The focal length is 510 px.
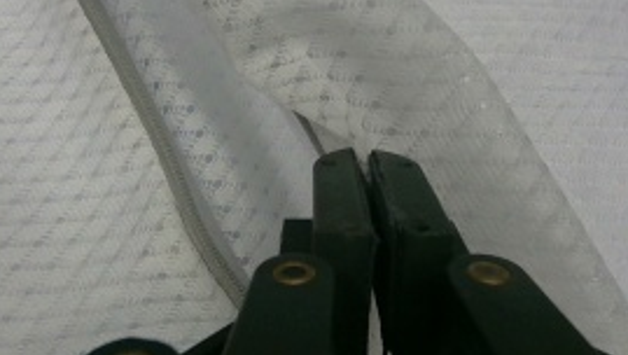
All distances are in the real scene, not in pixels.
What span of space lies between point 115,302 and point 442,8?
5.24 inches

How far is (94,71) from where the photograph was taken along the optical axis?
5.53 inches

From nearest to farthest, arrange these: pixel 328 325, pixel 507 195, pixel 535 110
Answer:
pixel 328 325 → pixel 507 195 → pixel 535 110

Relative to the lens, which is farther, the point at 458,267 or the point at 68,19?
the point at 68,19

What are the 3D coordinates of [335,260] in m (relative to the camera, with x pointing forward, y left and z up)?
(0.078, -0.003, -0.013)

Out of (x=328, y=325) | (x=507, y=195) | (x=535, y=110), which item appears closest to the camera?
(x=328, y=325)

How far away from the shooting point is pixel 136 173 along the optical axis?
0.141 metres

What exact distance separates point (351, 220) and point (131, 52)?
3.48 inches

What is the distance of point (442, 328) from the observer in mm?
75

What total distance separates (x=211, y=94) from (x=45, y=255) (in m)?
0.060

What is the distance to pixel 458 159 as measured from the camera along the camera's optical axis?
0.429 ft

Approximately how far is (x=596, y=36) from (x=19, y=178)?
0.598 feet

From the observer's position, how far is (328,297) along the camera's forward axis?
67mm

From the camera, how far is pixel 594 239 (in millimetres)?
150

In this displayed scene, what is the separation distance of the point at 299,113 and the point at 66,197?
67 millimetres

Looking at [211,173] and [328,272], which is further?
[211,173]

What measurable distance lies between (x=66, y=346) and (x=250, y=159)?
0.065 metres

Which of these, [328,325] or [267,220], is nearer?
[328,325]

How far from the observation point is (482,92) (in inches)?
5.22

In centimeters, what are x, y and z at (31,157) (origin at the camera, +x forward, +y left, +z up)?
(13.8, 7.7, 0.5)

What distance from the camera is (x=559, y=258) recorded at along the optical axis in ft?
0.405

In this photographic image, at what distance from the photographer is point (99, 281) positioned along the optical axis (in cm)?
13.3

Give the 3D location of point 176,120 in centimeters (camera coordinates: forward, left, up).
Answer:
(13.3, 3.6, 1.5)
